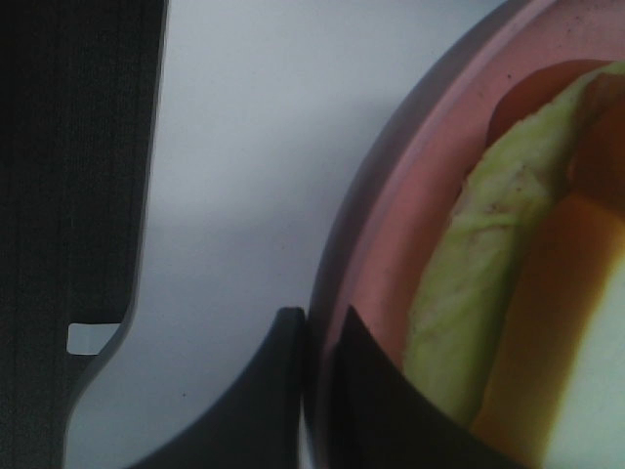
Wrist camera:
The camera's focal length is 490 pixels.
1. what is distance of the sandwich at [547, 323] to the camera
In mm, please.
112 millimeters
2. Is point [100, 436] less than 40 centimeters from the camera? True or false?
true
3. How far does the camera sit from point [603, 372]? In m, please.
0.108 meters
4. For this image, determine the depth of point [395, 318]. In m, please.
0.124 meters
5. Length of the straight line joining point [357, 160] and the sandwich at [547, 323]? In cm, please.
17.7 centimeters
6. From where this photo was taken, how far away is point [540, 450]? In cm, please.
11.1 centimeters
